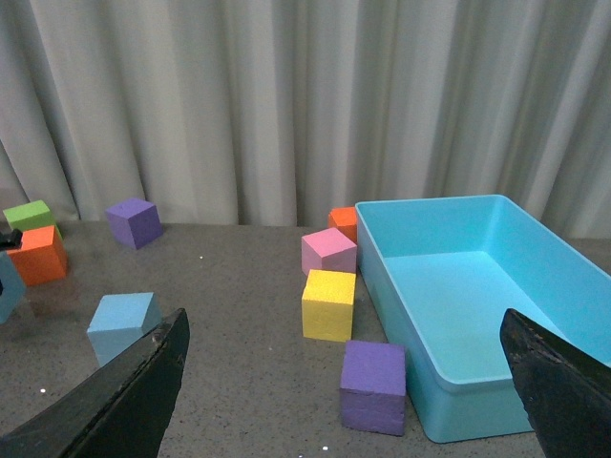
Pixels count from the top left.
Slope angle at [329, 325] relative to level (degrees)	89
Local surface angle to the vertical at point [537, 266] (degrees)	3
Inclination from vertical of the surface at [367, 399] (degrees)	2
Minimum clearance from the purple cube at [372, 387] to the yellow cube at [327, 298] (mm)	53
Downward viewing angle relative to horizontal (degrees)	30
